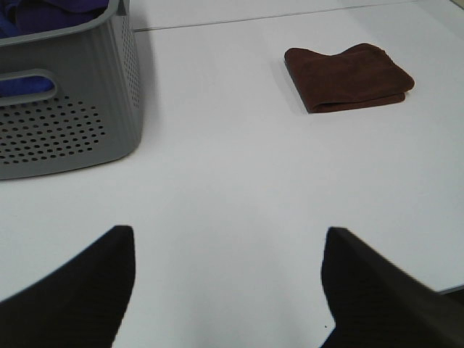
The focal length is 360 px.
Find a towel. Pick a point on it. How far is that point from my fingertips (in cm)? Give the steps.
Where the fingertips would meet: at (230, 252), depth ~ 12.1 cm
Towel: at (348, 77), depth ~ 57.6 cm
Ahead = object depth - fingertip depth = 57.6 - 12.1 = 45.5 cm
Right of the fingertips ~ 18.9 cm
Down from the fingertips ~ -16.1 cm
Distance = sqrt(ahead**2 + right**2 + down**2) = sqrt(45.5**2 + 18.9**2 + (-16.1)**2) = 51.8 cm
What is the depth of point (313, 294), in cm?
35.8
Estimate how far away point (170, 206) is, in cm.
42.3
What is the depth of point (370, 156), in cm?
47.8
